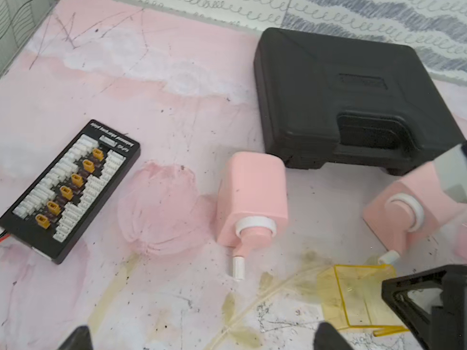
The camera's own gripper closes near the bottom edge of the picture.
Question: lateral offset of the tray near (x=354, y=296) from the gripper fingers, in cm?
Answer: right 15.2cm

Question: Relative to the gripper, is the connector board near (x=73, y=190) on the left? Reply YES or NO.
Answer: YES

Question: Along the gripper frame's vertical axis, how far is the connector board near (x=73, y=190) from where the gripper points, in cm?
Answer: down 8.3cm

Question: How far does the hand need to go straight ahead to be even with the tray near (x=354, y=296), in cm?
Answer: 16.8cm

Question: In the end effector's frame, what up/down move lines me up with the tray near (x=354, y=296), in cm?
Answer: down 17.1cm

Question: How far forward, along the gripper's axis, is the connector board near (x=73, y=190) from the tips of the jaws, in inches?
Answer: 8.4in

